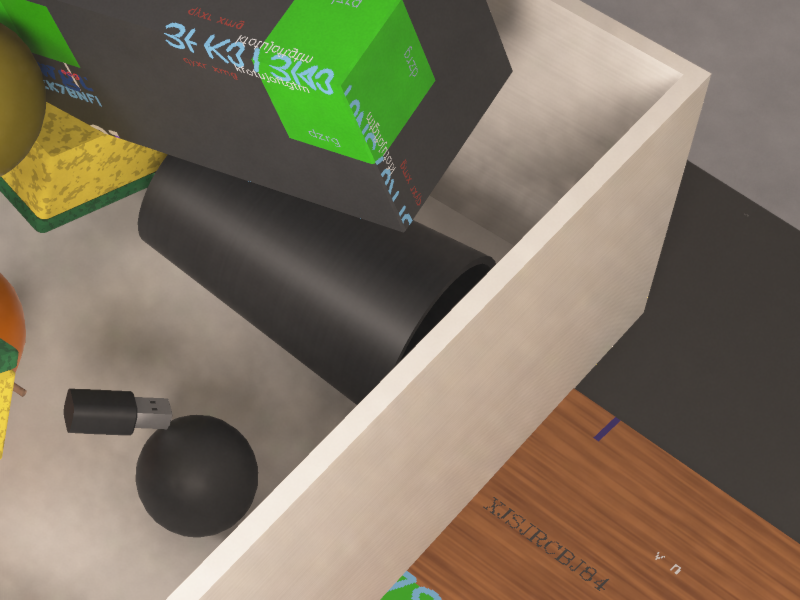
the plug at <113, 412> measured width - 1.4 centimetres
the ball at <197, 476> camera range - 90.0 centimetres
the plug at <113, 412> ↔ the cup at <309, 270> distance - 8.5 centimetres
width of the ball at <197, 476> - 3.9 centimetres
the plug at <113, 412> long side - 3.4 centimetres
